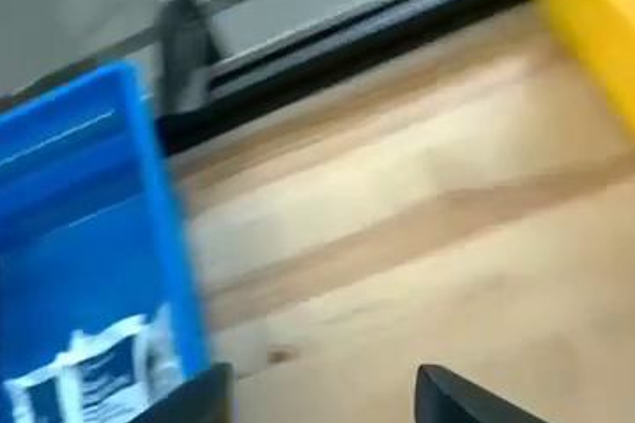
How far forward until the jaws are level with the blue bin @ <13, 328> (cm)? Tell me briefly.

11.9 centimeters ahead.

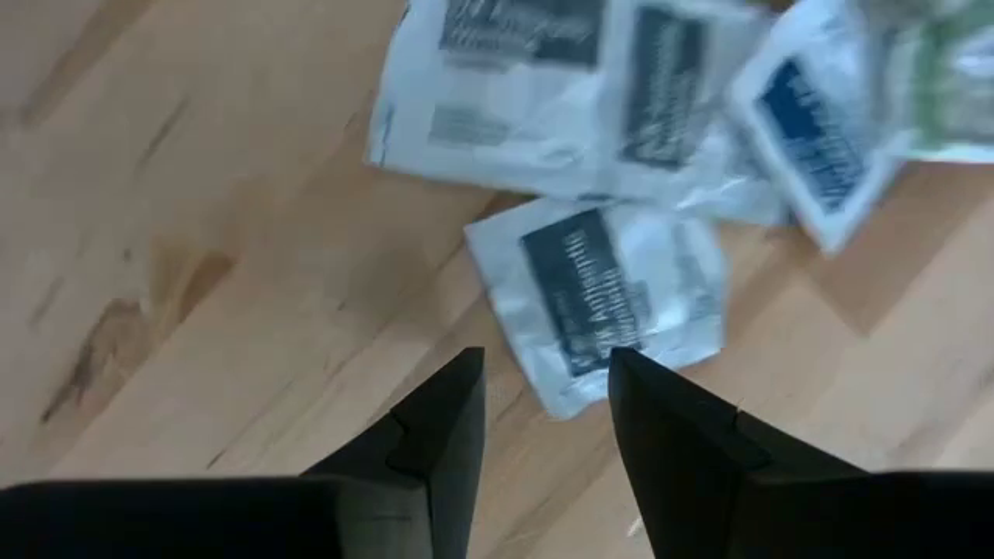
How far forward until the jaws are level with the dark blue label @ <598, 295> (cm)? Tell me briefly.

1.4 centimeters ahead.

